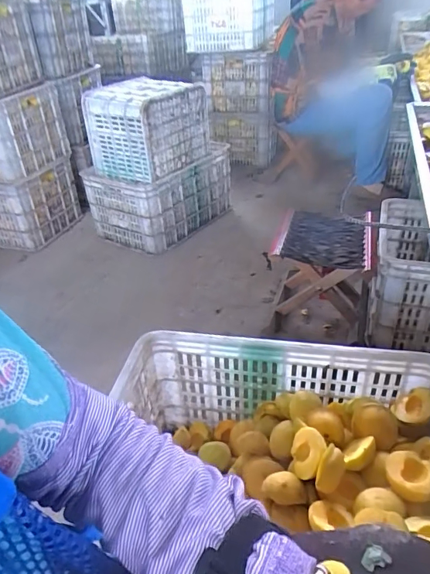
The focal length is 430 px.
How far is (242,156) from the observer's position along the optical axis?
7.589 ft

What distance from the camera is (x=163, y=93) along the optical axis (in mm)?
1453

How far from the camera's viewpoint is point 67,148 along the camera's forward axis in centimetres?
174.8

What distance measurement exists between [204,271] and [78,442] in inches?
46.47

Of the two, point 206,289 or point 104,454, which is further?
point 206,289

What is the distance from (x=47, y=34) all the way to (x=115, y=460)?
1.756m

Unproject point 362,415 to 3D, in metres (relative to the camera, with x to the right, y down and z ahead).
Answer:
(0.230, 0.199, 0.672)

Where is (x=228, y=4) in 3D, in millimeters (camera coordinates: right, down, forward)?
(58, -1208, 1843)

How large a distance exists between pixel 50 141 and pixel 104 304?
70.1 centimetres

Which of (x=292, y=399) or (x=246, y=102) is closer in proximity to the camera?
(x=292, y=399)

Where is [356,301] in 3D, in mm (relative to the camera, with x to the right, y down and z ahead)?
(390, 40, 1191)

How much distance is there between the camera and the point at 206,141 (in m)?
1.653

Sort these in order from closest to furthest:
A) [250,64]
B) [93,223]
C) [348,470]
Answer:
[348,470], [93,223], [250,64]

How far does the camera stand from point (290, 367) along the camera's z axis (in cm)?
76.4

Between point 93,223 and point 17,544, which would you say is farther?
point 93,223

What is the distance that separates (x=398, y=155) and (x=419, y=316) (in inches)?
43.82

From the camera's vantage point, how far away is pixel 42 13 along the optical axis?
156.6 centimetres

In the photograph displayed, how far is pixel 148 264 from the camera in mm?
1524

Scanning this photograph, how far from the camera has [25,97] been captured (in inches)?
58.76

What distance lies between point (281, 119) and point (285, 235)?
105.8 centimetres

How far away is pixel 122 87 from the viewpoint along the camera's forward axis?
1.465 metres

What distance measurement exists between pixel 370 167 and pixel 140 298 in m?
1.179

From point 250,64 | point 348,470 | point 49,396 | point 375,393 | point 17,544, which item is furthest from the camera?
point 250,64
